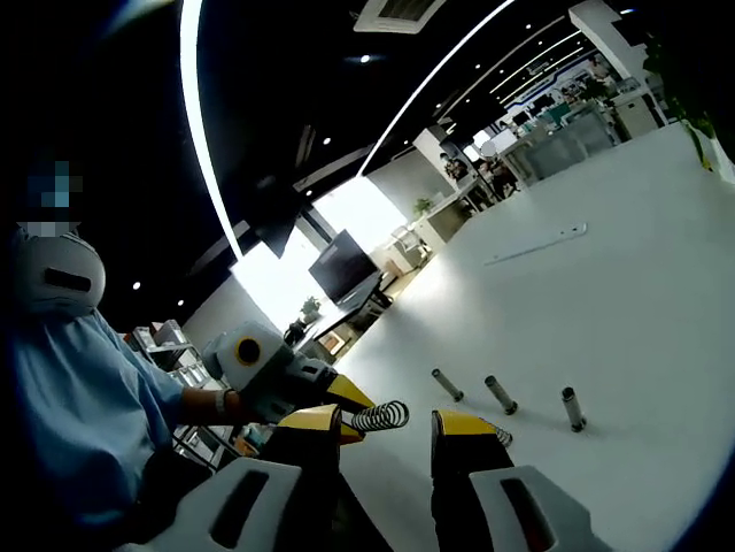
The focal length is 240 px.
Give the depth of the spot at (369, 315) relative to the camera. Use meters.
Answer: 2.994
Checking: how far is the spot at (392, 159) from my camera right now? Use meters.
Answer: 4.858
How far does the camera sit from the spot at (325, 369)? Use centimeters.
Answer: 20.3
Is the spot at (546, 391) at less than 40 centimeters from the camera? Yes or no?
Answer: yes
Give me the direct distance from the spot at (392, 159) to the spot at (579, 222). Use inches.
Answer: 208.9
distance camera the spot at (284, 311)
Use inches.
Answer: 164.1
